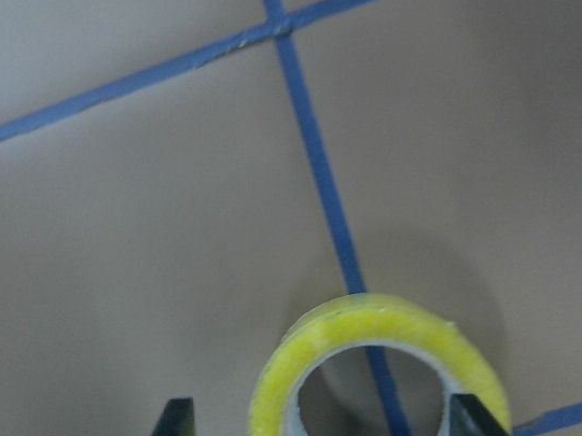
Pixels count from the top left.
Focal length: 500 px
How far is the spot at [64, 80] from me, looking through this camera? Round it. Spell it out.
Eleven inches.
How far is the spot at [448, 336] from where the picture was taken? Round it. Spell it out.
Eight inches.
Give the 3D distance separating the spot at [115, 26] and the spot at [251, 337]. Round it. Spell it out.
Seven inches.
